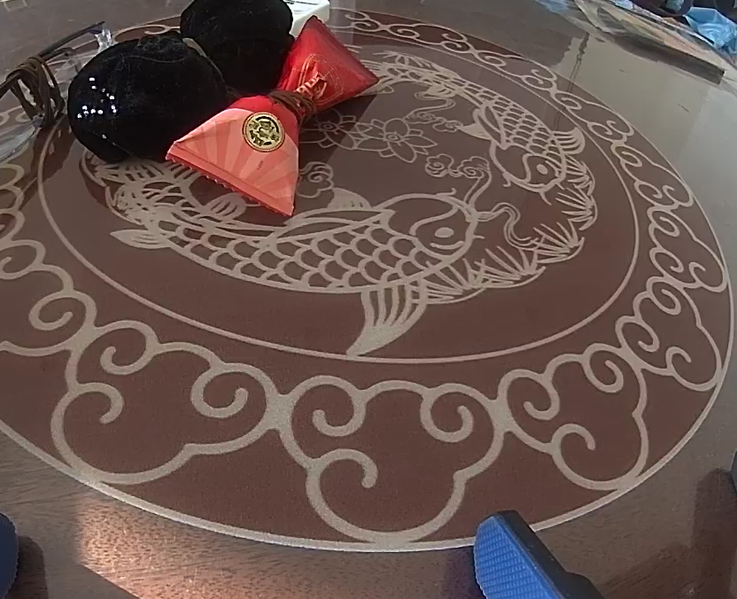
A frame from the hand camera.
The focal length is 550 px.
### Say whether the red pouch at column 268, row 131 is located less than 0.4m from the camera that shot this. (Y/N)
Y

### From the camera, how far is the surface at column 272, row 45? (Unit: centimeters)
21.2cm

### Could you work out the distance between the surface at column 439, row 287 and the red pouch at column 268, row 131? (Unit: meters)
0.074m

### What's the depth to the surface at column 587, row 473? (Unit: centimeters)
13.4cm

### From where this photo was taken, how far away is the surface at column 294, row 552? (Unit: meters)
0.107m

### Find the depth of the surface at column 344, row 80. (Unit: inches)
8.6in

